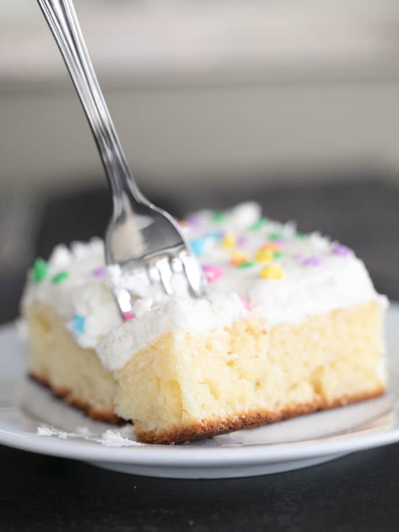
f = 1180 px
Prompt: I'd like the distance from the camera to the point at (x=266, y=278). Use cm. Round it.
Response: 27cm

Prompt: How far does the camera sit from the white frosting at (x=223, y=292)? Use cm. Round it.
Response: 27cm

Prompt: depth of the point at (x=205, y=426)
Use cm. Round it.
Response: 26cm

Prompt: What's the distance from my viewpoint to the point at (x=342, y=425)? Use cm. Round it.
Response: 27cm

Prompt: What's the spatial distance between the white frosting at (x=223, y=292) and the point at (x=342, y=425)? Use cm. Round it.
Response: 4cm

